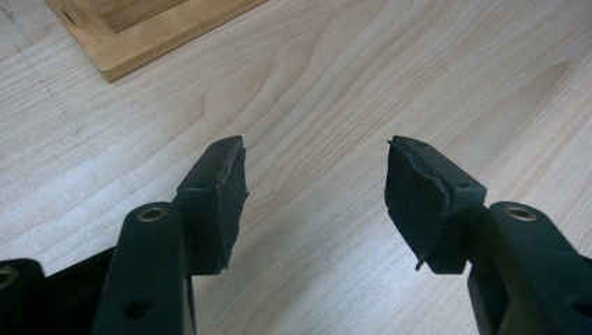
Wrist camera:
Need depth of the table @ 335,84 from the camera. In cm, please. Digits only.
20.1
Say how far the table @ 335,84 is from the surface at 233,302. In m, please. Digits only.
0.144
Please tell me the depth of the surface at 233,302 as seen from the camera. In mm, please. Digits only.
148
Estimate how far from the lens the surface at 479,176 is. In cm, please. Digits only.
19.1
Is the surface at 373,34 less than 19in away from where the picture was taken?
Yes
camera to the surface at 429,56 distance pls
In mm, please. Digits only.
222
